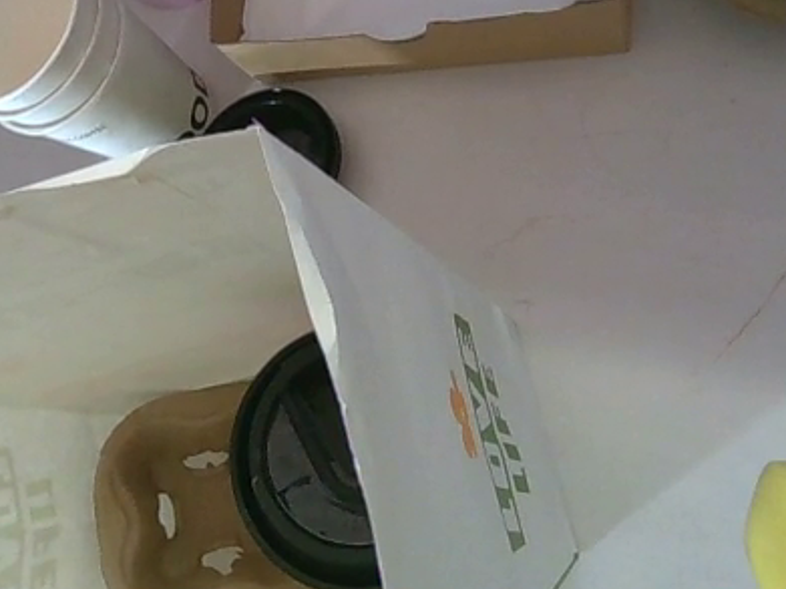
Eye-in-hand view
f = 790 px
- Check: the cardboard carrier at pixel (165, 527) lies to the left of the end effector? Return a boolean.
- True
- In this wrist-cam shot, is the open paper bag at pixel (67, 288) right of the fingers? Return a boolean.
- False
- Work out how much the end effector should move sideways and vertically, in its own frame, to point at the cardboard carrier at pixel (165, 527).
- Left 91 mm, then down 235 mm.
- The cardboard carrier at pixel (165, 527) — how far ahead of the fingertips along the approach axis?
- About 205 mm.
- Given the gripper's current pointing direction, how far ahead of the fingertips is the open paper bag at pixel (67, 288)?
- About 130 mm.
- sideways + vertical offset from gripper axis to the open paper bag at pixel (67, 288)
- Left 85 mm, then down 52 mm.
